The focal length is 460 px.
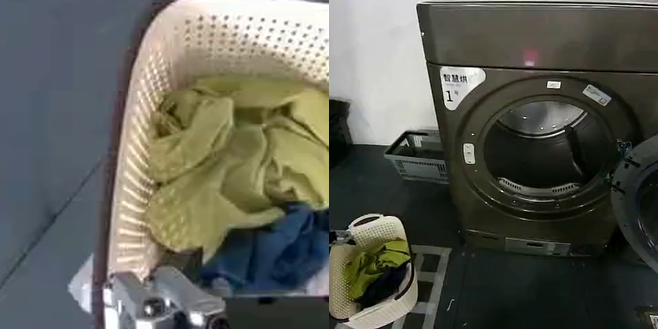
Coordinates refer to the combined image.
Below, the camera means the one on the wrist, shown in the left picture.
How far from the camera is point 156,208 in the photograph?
50.3cm

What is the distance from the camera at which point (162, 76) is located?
1.684ft

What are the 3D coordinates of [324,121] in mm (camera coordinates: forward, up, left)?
(510, 50, -187)

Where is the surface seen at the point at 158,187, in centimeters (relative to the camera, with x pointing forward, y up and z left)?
(51.7, -2.5, 0.4)

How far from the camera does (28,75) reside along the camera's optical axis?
641 millimetres

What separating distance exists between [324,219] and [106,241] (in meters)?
0.253

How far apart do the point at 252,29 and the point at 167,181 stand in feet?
0.617

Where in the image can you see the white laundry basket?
(257, 10)

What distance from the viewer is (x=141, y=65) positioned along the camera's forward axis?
0.424m

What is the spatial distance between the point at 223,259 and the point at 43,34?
0.393m

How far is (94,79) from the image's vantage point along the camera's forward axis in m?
0.638

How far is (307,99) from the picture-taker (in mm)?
518

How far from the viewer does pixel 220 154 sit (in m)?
0.494

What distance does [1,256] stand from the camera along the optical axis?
1.941ft

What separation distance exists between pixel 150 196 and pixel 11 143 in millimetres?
210
